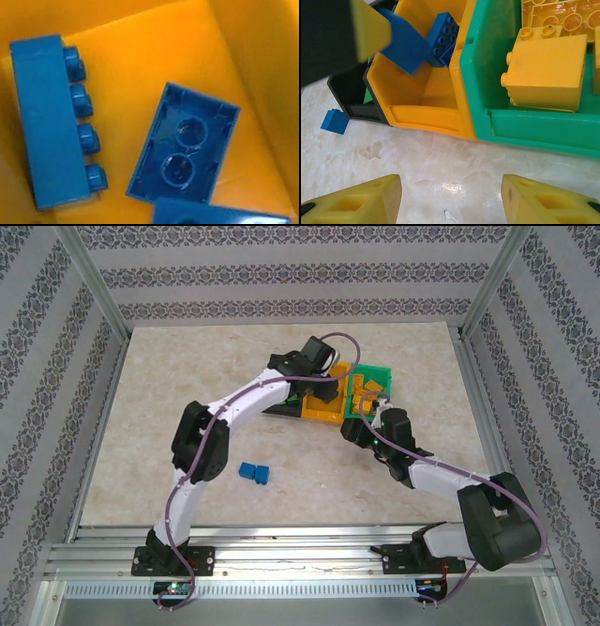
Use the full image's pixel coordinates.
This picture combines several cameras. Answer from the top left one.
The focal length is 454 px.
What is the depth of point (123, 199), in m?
0.193
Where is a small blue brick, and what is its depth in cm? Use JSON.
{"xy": [184, 141], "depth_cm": 17.4}
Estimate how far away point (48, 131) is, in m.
0.165
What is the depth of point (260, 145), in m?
0.203
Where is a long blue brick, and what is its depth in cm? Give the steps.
Pixel: (55, 118)
Edge pixels: (43, 37), (72, 202)
Apparent span = √((72 - 43)² + (202 - 37)²) = 168 px
Real span ≈ 6.3 cm
Depth = focal length × real span / apparent span = 454 × 6.3 / 168 = 17.0 cm
